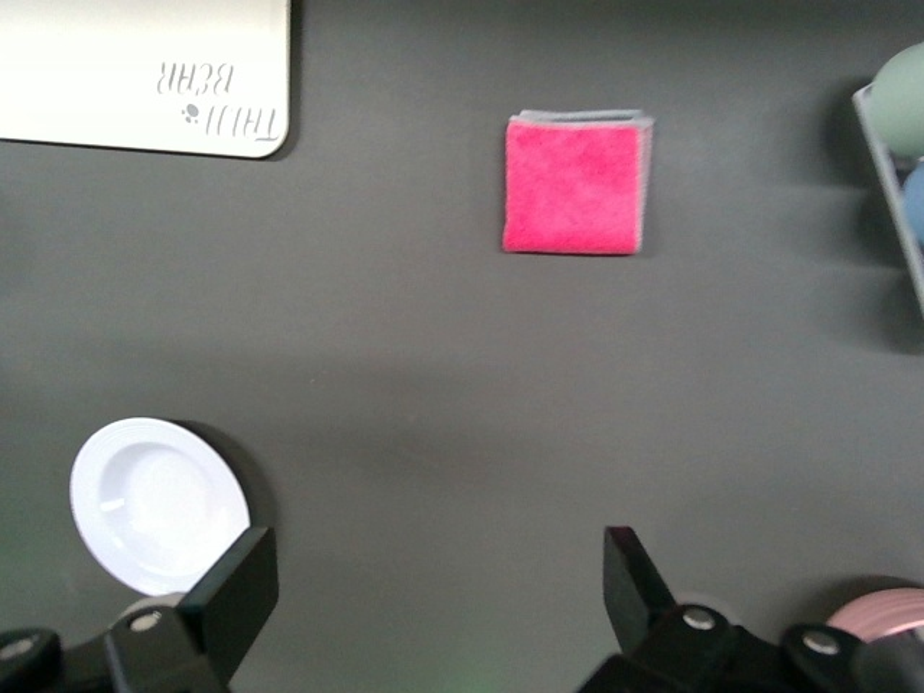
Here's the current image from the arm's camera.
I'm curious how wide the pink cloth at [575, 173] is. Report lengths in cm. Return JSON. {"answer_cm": 11.9}
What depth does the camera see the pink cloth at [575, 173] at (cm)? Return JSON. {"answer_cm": 48.2}
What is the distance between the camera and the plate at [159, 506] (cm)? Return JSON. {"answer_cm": 64.4}
